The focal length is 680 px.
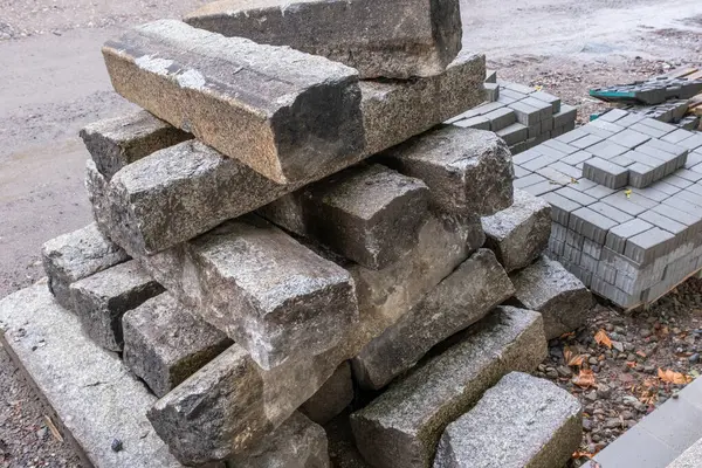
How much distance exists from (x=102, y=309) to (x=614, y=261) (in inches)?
110

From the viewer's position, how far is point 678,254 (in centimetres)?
396

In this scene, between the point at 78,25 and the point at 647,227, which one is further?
the point at 78,25

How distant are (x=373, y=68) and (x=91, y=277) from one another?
170cm

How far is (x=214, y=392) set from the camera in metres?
2.50

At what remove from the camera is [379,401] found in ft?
10.1

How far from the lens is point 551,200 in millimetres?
4164

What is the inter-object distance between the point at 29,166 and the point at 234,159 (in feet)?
14.8

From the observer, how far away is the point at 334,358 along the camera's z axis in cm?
293

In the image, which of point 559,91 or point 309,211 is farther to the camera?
point 559,91

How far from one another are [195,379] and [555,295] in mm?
2096

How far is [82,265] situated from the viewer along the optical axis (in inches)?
138

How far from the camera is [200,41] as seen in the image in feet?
9.79

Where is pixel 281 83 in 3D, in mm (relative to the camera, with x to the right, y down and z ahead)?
(-252, -544, 2449)

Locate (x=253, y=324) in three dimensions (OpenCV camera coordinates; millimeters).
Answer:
(-348, 323, 2414)

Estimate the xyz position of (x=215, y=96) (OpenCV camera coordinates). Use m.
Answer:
(-0.51, -0.52, 2.56)

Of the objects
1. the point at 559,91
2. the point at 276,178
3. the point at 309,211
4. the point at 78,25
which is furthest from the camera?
the point at 78,25

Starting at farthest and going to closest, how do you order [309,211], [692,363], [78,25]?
[78,25] > [692,363] > [309,211]

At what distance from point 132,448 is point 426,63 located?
208 cm

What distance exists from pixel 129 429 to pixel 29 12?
31.1 feet

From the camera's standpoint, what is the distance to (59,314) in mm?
3715

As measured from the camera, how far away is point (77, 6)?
35.3 ft

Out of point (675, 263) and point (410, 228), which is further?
point (675, 263)
